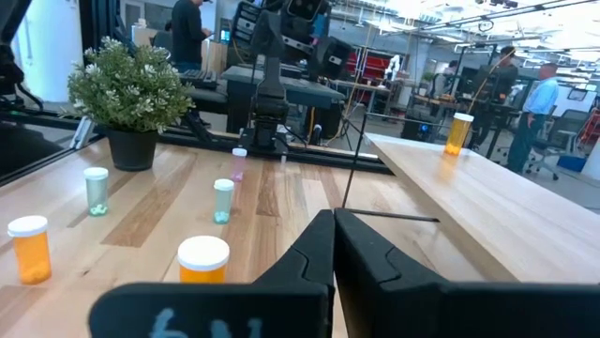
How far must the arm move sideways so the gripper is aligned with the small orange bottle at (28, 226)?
25.8 cm to the left to line up with the small orange bottle at (28, 226).
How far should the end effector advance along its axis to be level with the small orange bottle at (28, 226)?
About 13.8 cm, forward only.
